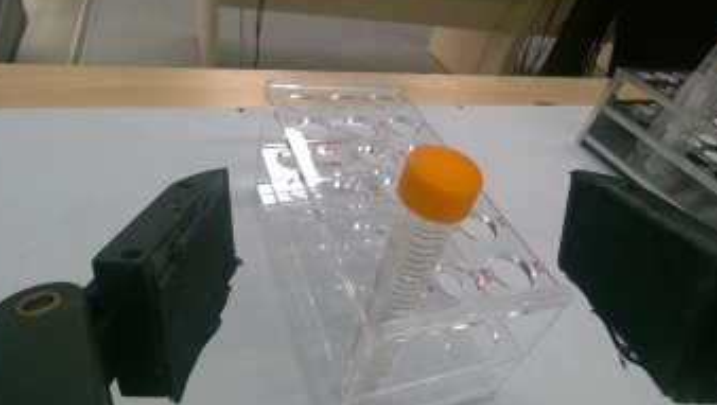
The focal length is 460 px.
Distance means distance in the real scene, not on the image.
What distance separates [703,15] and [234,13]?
53.54 inches

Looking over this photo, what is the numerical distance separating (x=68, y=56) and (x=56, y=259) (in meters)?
1.798

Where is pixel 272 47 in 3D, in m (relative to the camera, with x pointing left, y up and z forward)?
(0.376, 0.678, 1.990)

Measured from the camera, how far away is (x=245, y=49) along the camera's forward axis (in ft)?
5.908

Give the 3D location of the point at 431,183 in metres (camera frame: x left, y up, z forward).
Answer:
(-0.018, 0.005, 0.115)

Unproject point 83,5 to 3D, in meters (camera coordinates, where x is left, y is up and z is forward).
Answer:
(1.220, 0.876, 1.983)

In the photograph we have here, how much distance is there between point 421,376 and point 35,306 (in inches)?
6.03

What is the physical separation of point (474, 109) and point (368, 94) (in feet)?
0.671

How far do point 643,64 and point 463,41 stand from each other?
835mm

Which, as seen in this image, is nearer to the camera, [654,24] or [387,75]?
[387,75]

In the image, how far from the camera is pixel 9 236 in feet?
0.714

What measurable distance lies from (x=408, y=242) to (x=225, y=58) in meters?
1.790

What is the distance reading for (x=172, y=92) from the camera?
0.380 metres

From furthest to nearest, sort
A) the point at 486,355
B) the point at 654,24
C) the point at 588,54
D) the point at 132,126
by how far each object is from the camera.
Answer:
1. the point at 588,54
2. the point at 654,24
3. the point at 132,126
4. the point at 486,355

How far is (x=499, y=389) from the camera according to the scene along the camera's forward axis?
8.38 inches

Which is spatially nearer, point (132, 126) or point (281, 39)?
point (132, 126)

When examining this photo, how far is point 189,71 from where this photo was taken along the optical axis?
0.412 meters

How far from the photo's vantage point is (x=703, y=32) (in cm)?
115.0

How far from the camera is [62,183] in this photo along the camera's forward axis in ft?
0.821

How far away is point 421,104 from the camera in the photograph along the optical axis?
45.9 cm

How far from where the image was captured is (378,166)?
0.677ft

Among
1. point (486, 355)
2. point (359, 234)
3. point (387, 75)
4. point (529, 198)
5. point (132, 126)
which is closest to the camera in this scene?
point (359, 234)

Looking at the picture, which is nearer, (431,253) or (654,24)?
(431,253)
